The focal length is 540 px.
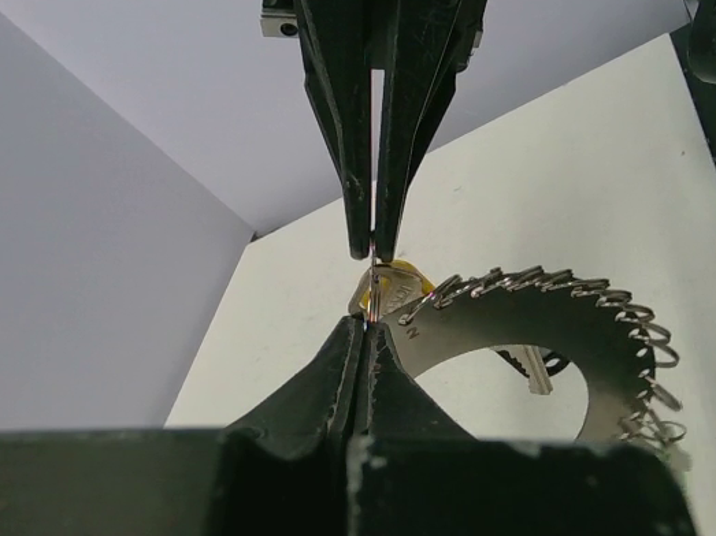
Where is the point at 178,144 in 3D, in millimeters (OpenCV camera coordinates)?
(-291, -201, 888)

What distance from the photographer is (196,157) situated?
90.3 cm

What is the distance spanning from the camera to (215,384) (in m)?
0.718

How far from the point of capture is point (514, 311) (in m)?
0.163

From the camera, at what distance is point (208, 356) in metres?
0.781

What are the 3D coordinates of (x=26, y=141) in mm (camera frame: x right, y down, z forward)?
(-440, -168, 731)

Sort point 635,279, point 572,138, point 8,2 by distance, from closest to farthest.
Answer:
point 635,279
point 572,138
point 8,2

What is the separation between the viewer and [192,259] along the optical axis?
0.877 m

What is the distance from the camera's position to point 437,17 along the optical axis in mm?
137

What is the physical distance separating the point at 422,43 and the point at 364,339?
78 millimetres

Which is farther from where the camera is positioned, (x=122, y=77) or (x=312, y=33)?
(x=122, y=77)

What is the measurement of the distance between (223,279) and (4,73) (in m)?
0.415

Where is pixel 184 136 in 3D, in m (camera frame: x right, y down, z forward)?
(-0.277, -0.211, 0.872)

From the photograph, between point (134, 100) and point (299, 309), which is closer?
point (299, 309)

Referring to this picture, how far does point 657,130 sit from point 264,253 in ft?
1.958

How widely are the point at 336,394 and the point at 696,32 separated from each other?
34.5 cm

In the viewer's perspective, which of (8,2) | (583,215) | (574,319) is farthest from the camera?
(8,2)

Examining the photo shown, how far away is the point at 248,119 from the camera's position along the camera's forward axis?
2.691 feet

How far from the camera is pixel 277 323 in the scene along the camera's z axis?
712 millimetres

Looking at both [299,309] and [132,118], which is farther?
[132,118]

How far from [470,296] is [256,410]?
9.2 cm

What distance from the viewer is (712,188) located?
39.6cm

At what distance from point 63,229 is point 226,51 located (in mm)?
324
